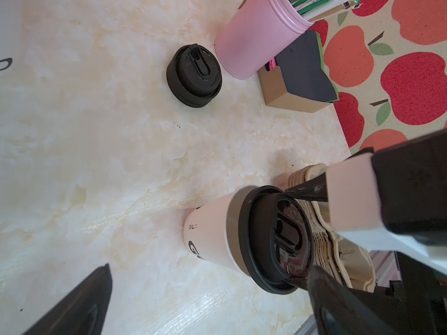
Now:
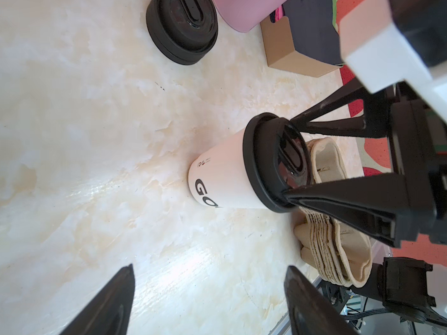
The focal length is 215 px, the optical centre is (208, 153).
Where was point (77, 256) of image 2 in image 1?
[112, 259]
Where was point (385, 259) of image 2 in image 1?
[391, 282]
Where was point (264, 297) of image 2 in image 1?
[272, 313]
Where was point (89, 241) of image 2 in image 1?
[121, 247]
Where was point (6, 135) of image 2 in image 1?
[68, 163]
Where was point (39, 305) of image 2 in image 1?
hidden
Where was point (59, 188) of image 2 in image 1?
[101, 203]
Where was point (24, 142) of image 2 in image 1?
[79, 168]
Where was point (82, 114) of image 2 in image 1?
[119, 147]
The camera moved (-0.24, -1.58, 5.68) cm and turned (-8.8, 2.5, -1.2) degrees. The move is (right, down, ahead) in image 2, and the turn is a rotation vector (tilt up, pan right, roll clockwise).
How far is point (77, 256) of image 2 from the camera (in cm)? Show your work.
Same point in image 1: (112, 259)
Lens distortion: small, but non-square pixels can throw off triangulation
Depth by eye ≈ 19.1 cm
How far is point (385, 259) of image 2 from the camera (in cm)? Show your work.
Same point in image 1: (391, 282)
Lens distortion: small, but non-square pixels can throw off triangulation
Depth by eye ≈ 39.5 cm
